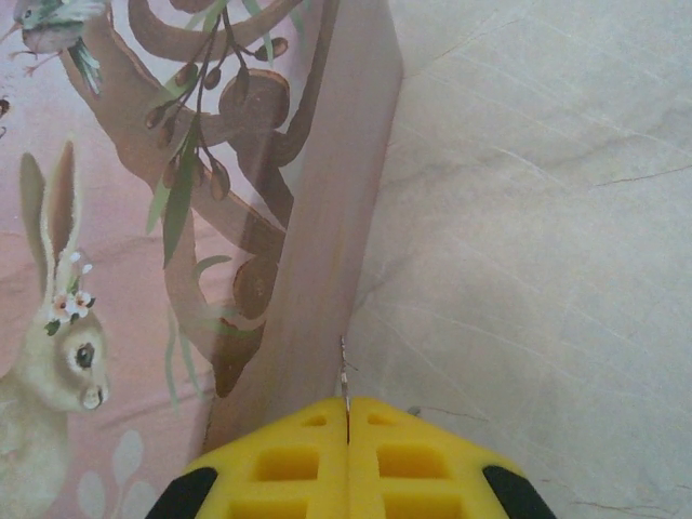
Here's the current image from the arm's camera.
Input: How far away from the viewer does pixel [464, 257] sit?
A) 23.8 centimeters B) 38.9 centimeters C) 63.5 centimeters D) 14.5 centimeters
Output: D) 14.5 centimeters
Input: Between pixel [92, 56] and the key at [343, 373], what's the distance?
A) 6.1 centimeters B) 11.1 centimeters
Output: B) 11.1 centimeters
Input: Measure pixel [476, 434] to pixel [583, 184], straight line.
A) 5.9 centimeters B) 8.8 centimeters
Output: B) 8.8 centimeters
Input: I'd like the distance from the camera to the key at [343, 373].
A) 14.3 centimeters B) 8.1 centimeters
Output: A) 14.3 centimeters
Input: What depth does the camera see pixel [583, 184] at?
A) 4.1 centimeters B) 13.7 centimeters C) 7.5 centimeters
Output: B) 13.7 centimeters
Input: Say which is nearer to the lens: pixel [642, 342] or pixel [92, 56].
A) pixel [642, 342] B) pixel [92, 56]
Output: B) pixel [92, 56]
Input: what depth is pixel [602, 494] at
A) 12.5 centimeters B) 21.6 centimeters
Output: A) 12.5 centimeters
